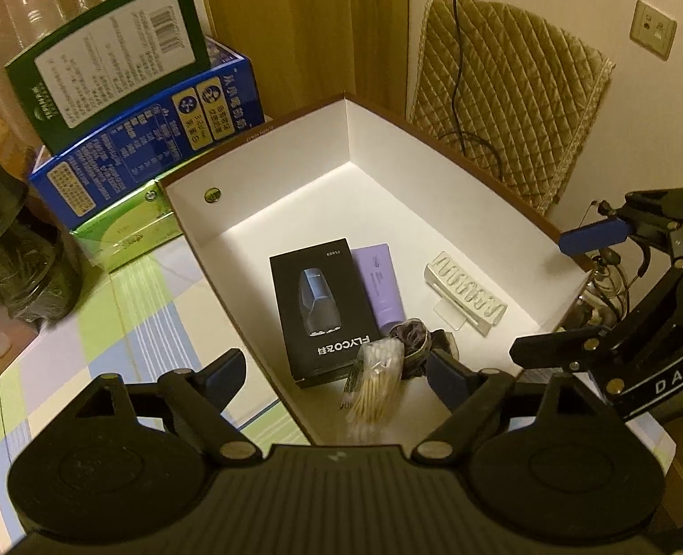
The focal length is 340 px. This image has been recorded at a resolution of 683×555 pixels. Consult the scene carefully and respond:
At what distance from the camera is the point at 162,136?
307 mm

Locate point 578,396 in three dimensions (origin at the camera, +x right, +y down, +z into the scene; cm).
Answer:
(6.7, 3.4, 7.3)

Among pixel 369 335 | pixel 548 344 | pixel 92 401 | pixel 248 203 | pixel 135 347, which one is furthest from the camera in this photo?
pixel 248 203

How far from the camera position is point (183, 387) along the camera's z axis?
84mm

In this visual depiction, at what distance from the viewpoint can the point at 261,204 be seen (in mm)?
413

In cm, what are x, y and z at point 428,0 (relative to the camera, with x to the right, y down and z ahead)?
(19.6, -61.2, 53.9)

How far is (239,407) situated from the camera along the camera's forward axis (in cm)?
29.3

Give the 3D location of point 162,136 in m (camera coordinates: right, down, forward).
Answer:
(-0.195, -0.154, 0.307)

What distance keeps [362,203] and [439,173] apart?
0.120m

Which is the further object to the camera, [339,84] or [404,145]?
[339,84]

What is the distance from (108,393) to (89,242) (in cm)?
36.0

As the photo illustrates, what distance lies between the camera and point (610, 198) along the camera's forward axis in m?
0.548

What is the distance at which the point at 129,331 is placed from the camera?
1.115 ft

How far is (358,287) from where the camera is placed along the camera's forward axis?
304mm

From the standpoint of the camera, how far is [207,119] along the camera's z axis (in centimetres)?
32.4

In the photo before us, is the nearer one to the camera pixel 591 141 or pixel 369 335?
pixel 369 335

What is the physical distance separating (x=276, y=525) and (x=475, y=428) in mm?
49

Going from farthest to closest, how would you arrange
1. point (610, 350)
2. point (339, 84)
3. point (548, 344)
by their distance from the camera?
1. point (339, 84)
2. point (548, 344)
3. point (610, 350)

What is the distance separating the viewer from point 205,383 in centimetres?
10.3

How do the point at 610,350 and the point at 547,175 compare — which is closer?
the point at 610,350

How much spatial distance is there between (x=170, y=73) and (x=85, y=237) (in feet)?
0.717

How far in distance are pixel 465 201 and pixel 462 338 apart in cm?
13.6

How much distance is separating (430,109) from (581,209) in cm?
43.4
